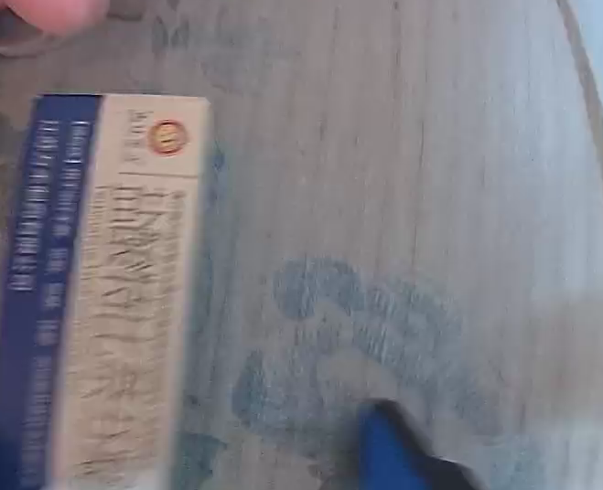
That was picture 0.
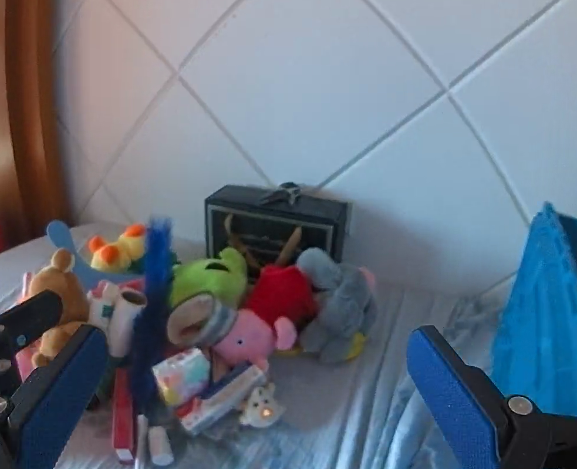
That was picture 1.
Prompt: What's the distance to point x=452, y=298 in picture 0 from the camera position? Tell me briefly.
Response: Depth: 13.7 centimetres.

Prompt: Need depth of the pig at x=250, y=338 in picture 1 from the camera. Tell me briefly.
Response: About 50.4 centimetres from the camera.

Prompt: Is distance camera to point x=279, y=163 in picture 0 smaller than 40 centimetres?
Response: yes

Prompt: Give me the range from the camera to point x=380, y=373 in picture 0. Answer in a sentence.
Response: It's roughly 13.3 centimetres from the lens.

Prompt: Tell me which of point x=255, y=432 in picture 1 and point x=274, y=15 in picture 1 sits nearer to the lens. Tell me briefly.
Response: Point x=255, y=432 in picture 1, I think.

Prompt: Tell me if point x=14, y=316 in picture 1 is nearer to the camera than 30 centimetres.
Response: yes

